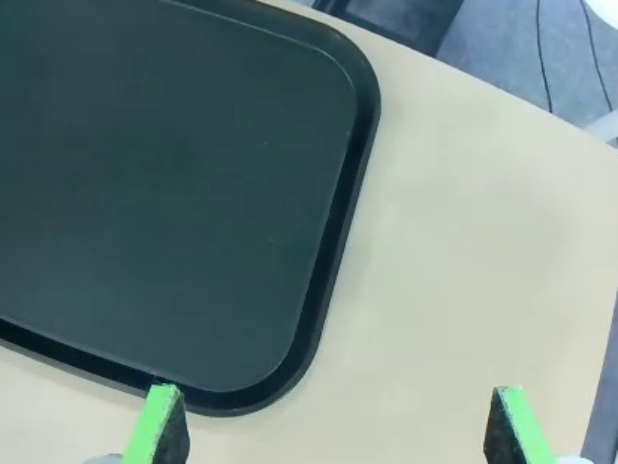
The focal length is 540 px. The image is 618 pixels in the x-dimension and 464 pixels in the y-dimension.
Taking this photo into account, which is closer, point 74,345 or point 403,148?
point 74,345

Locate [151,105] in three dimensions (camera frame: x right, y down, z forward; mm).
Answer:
(-105, -83, 342)

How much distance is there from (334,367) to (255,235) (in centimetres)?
9.8

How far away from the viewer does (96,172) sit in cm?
32.9

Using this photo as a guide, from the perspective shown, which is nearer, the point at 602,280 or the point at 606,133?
the point at 602,280

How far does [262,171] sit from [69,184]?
0.415 ft

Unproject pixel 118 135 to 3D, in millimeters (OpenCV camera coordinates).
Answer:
(-124, -62, 335)

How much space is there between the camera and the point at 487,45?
4.487 ft

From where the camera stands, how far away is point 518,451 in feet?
0.332

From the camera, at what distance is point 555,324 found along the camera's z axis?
1.201 feet

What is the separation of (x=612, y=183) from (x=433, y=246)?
0.176 metres

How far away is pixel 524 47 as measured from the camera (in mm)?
1389

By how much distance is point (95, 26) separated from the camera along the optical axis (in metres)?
0.343

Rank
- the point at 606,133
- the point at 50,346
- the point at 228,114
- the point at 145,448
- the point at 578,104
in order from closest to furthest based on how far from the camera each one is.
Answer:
the point at 145,448
the point at 50,346
the point at 228,114
the point at 606,133
the point at 578,104

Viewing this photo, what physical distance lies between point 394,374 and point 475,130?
18.4 cm

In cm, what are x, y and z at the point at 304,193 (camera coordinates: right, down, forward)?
(-0.3, -2.5, 34.8)

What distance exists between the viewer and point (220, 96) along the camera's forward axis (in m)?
0.350

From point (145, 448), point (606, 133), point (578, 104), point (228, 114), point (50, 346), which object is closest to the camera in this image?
point (145, 448)

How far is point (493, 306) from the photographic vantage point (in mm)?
361

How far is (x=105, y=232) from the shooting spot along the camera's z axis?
0.324 metres

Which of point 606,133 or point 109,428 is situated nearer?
point 109,428

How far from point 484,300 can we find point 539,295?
0.153ft

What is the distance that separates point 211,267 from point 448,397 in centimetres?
17.9
